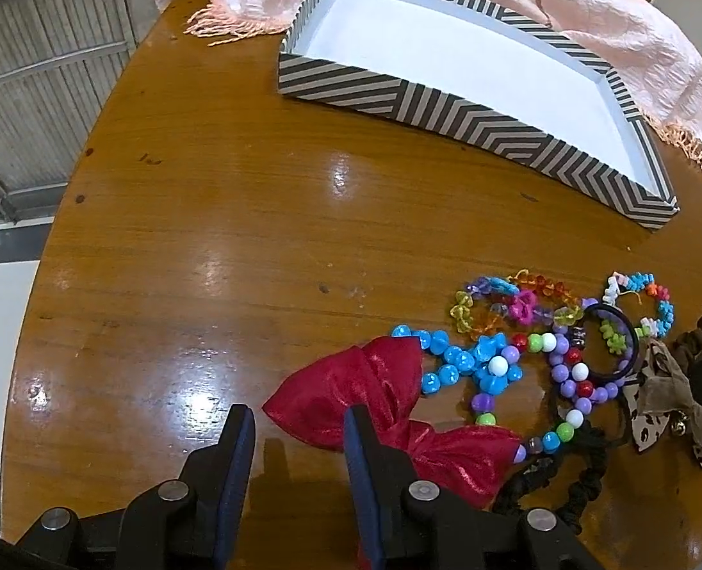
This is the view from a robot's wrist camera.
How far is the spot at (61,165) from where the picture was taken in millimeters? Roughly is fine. 873
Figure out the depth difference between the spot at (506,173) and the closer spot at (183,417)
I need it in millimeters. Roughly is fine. 99
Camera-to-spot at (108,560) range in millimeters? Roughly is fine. 54
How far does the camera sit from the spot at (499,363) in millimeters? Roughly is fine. 170
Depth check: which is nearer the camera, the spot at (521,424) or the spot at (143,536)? spot at (143,536)
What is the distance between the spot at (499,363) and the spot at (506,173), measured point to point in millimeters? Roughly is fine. 143
